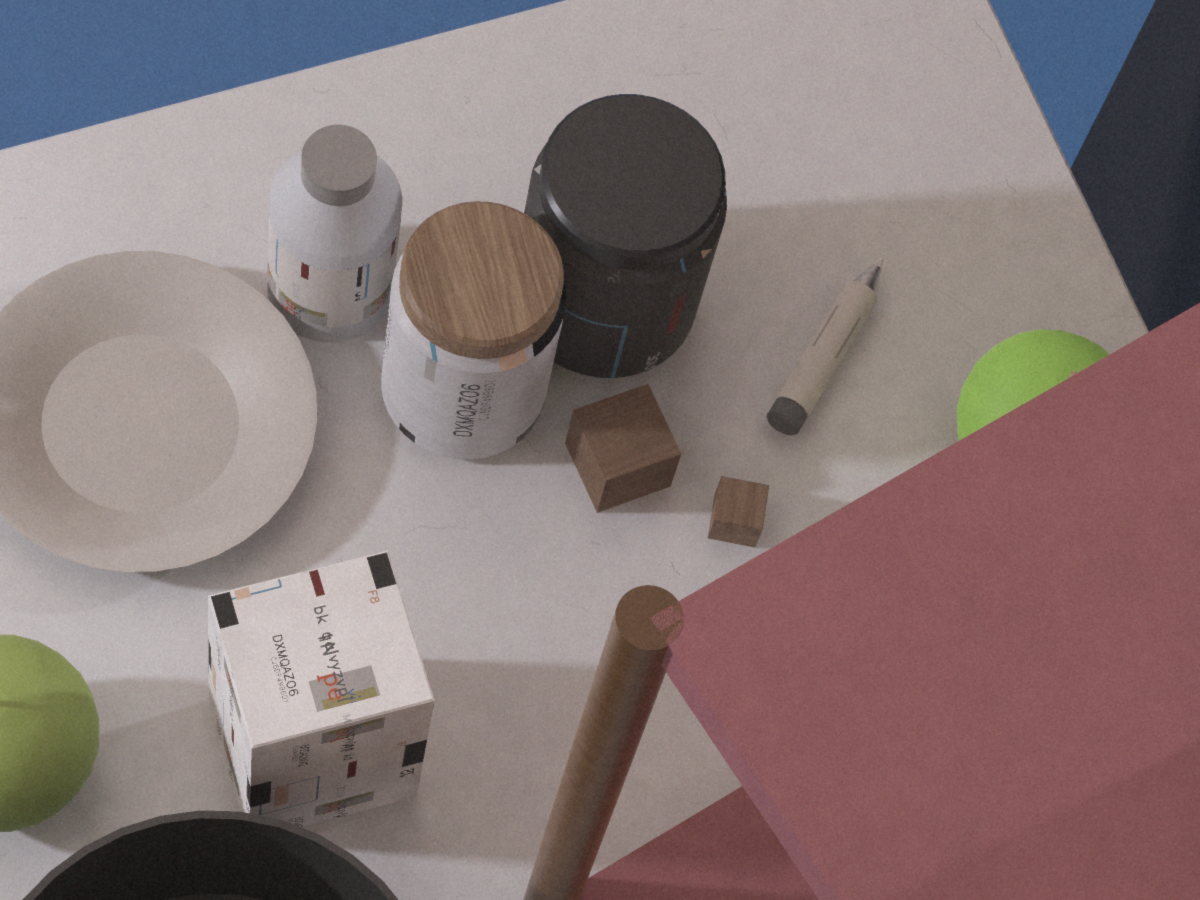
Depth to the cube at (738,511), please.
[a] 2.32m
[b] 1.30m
b
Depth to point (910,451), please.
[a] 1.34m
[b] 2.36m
a
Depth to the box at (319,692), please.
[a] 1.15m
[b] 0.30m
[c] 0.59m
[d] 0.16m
a
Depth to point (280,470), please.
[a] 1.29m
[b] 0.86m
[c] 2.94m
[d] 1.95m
a
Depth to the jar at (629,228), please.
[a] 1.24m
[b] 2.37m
a
